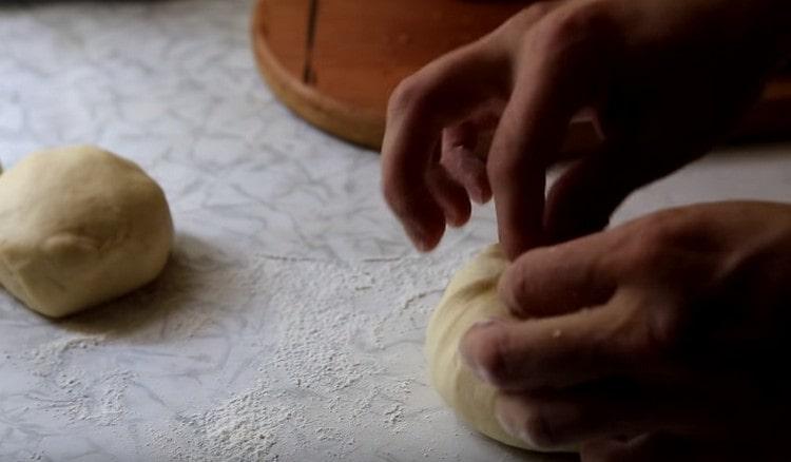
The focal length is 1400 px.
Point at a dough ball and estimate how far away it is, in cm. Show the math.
Pixel: (447, 338)
Opposite edges: (468, 422), (477, 255)
Span in the image = sqrt((477 - 468)**2 + (422 - 255)**2) = 167 px
Physical span ~ 6.7 cm
Distance = focal length * physical span / span in the image = 1400 * 6.7 / 167 = 56.2 cm
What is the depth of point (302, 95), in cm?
75.3
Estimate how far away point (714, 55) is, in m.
0.472
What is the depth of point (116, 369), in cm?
59.4
